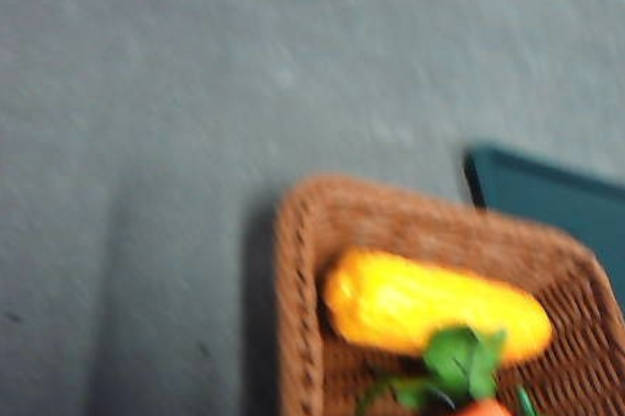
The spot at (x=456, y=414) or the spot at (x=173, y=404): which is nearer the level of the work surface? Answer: The spot at (x=173, y=404) is lower.
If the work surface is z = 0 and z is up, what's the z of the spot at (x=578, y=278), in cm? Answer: Its height is 5.4 cm.
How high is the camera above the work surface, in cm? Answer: The camera is at 27.4 cm.
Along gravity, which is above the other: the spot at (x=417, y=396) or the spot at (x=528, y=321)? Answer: The spot at (x=528, y=321) is higher.
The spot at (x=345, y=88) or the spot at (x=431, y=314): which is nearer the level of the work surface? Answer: It's the spot at (x=345, y=88).
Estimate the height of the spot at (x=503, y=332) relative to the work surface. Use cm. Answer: Its height is 5.4 cm.
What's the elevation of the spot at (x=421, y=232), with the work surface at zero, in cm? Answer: Its height is 5.2 cm.
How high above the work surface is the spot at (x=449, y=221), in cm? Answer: It's 6.2 cm up.
